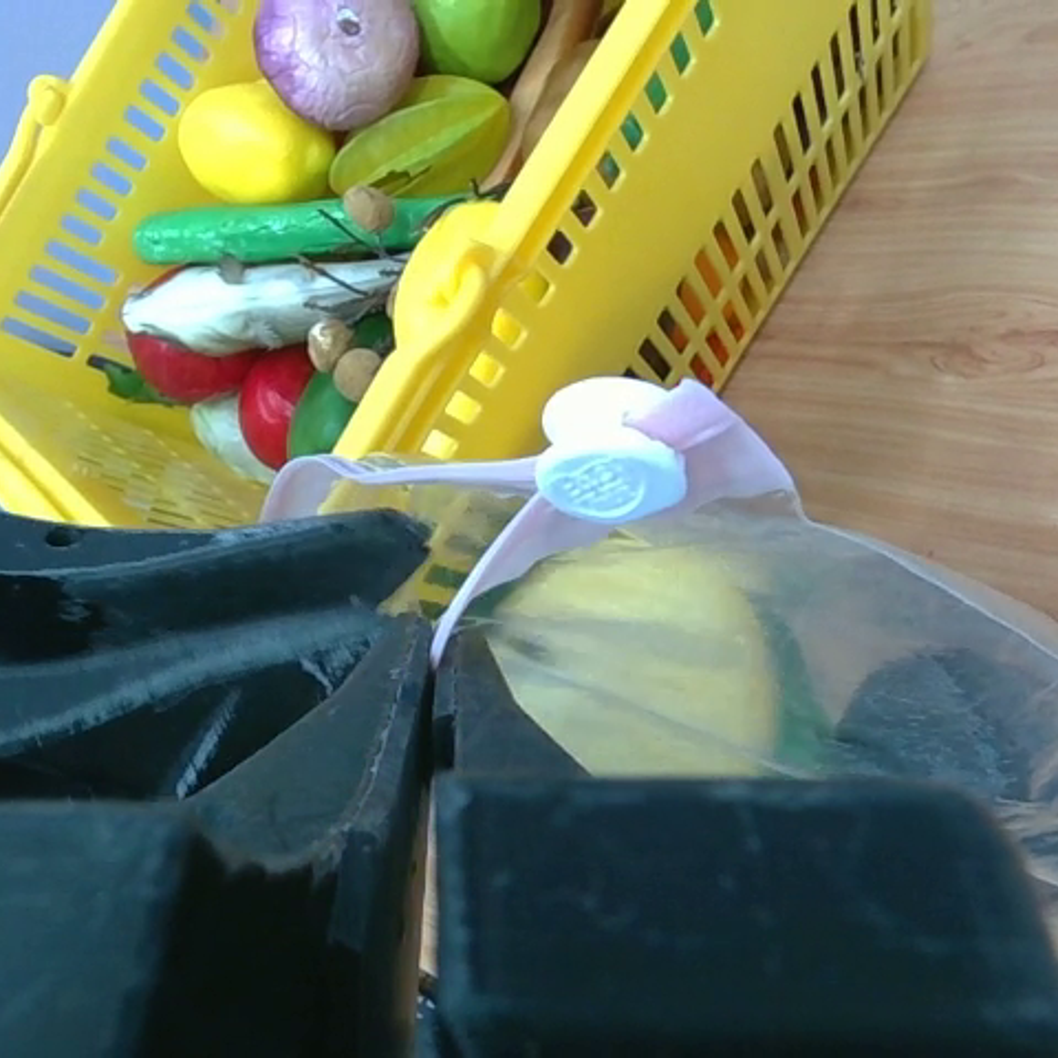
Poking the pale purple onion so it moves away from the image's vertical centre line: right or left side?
right
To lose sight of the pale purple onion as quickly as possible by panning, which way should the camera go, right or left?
right
